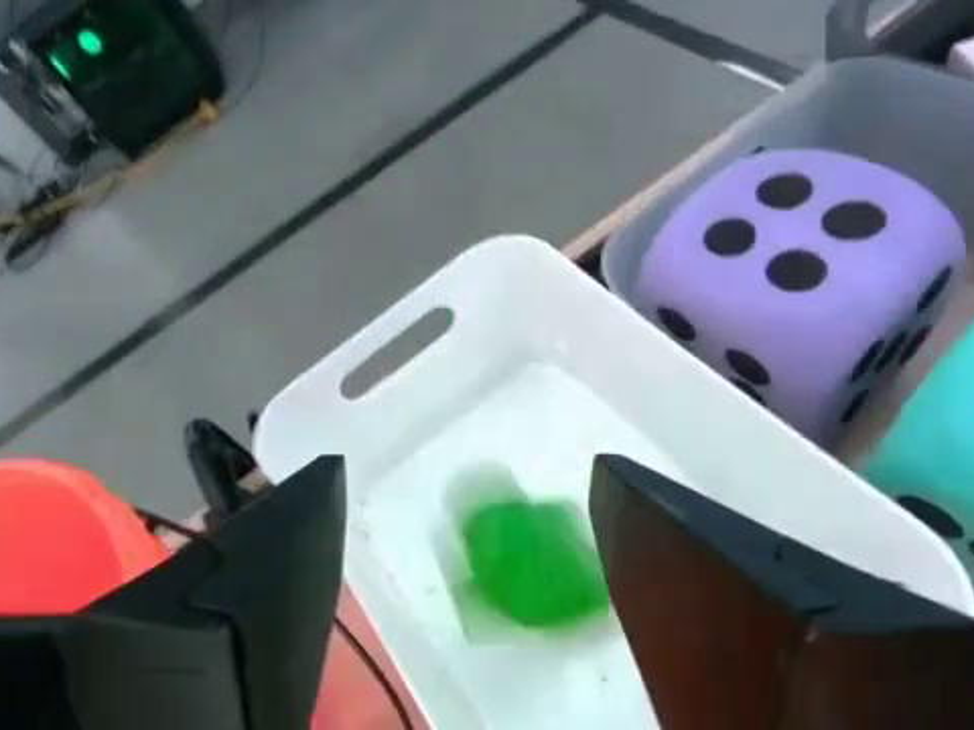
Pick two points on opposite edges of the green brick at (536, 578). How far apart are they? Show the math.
Actual span ~ 4.9 cm
Edge pixels: (526, 498), (542, 627)
Span in the image = sqrt((542 - 526)**2 + (627 - 498)**2) = 130 px
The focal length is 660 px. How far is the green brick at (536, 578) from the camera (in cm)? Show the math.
Distance from the camera = focal length * actual span / span in the image = 660 * 4.9 / 130 = 24.9 cm
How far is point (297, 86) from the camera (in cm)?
225.0
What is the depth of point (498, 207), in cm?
159.7
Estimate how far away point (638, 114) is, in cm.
160.4
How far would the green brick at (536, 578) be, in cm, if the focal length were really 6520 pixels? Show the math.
Distance from the camera = focal length * actual span / span in the image = 6520 * 4.9 / 130 = 245.8 cm
